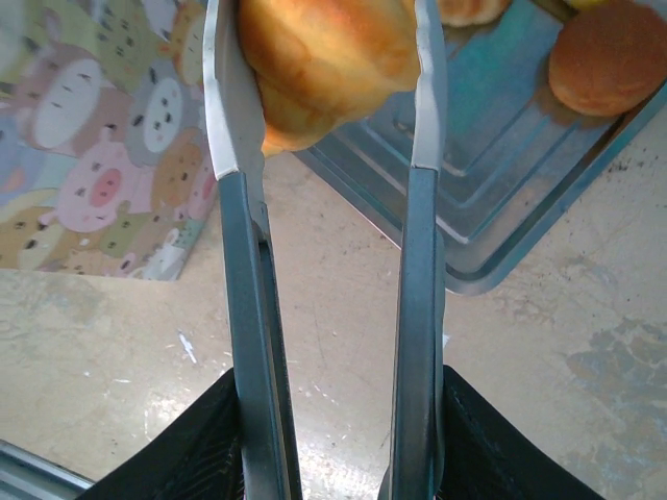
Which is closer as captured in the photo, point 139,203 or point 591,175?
point 139,203

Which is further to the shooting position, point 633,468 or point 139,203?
point 633,468

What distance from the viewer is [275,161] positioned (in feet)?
1.33

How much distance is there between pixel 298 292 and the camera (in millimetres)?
387

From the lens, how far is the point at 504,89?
0.38 m

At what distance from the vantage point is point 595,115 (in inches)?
14.04

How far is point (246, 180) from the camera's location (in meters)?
0.10

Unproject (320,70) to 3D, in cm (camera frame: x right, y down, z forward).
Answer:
(-0.4, -5.5, 12.5)

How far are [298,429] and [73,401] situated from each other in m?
0.23

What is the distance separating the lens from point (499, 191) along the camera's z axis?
0.37 meters

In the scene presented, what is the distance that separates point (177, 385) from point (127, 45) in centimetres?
30.0

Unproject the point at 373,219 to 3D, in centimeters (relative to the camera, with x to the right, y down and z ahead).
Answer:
(3.7, -2.6, 38.1)

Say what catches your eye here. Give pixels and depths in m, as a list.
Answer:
- gripped pastry [323,63]: 0.124 m
- tray [521,188]: 0.368 m
- bag [95,156]: 0.235 m

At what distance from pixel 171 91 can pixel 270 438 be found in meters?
0.26

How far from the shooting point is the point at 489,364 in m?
0.36

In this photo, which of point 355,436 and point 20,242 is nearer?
point 20,242

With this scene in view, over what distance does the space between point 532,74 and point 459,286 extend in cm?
21.1

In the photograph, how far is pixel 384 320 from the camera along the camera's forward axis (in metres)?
0.37
